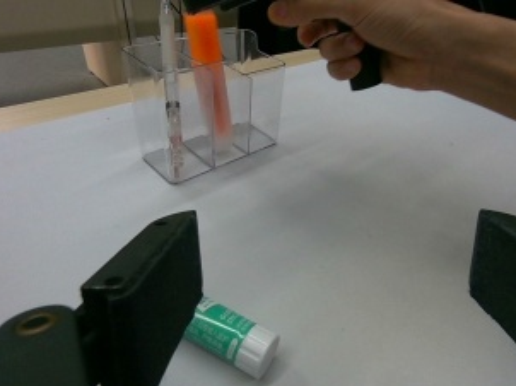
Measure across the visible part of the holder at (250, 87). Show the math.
Real size ≈ 13.0 cm
Edge pixels: (135, 117), (280, 91)
Size in pixels = √((280 − 135)² + (117 − 91)²) = 147 px
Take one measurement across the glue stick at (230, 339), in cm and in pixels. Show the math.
Real size ≈ 2.4 cm
Edge pixels: (221, 357), (243, 317)
Size in pixels = √((243 − 221)² + (357 − 317)²) = 46 px
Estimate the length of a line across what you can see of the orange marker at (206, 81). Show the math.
Real size ≈ 2.4 cm
Edge pixels: (196, 84), (225, 78)
Size in pixels = √((225 − 196)² + (84 − 78)²) = 30 px
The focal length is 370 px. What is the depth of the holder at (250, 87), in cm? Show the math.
Distance = focal length × real size ÷ size in pixels = 370 × 13.0 ÷ 147 = 32.7 cm
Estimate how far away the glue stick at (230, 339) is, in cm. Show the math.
Distance = focal length × real size ÷ size in pixels = 370 × 2.4 ÷ 46 = 19.3 cm
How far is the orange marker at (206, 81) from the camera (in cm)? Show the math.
Distance = focal length × real size ÷ size in pixels = 370 × 2.4 ÷ 30 = 29.6 cm
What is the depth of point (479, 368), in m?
0.23
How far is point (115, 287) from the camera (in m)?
0.06
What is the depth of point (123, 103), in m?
0.47
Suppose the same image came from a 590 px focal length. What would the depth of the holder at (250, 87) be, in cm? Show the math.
Distance = focal length × real size ÷ size in pixels = 590 × 13.0 ÷ 147 = 52.2 cm
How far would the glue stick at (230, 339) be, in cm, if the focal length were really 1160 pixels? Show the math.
Distance = focal length × real size ÷ size in pixels = 1160 × 2.4 ÷ 46 = 60.5 cm
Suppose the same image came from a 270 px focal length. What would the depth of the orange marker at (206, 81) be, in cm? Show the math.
Distance = focal length × real size ÷ size in pixels = 270 × 2.4 ÷ 30 = 21.6 cm
